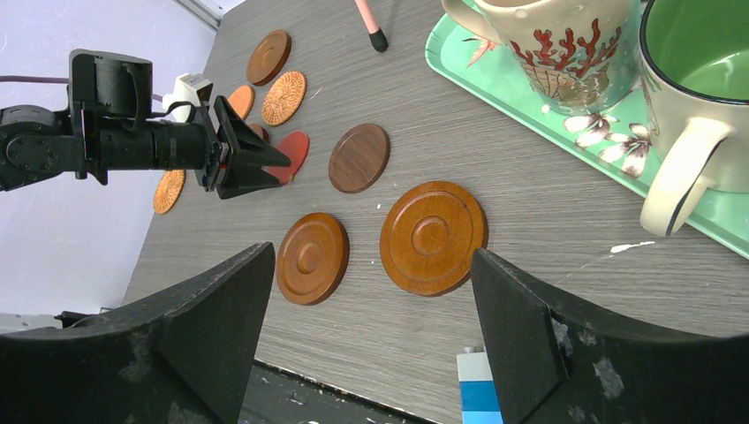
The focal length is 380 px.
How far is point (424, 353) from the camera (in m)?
0.333
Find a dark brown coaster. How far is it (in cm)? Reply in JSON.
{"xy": [359, 156], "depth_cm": 45.4}
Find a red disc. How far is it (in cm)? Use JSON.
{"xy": [295, 145], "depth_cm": 54.9}
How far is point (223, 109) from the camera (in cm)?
47.0
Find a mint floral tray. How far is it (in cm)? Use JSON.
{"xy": [604, 137], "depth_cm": 29.8}
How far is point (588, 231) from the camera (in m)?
0.286
